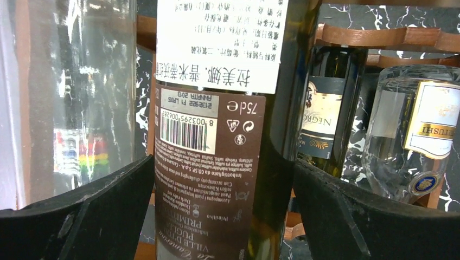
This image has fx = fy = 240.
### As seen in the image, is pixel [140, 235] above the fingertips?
No.

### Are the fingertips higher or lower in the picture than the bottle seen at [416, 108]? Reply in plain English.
The fingertips are lower in the picture.

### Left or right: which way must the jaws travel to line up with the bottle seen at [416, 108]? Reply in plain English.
For alignment with the bottle seen at [416, 108], the direction of travel is right.

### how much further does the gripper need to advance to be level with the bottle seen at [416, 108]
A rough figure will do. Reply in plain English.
Only counting the approach direction, the bottle seen at [416, 108] is forward of the fingertip plane by 11 centimeters.

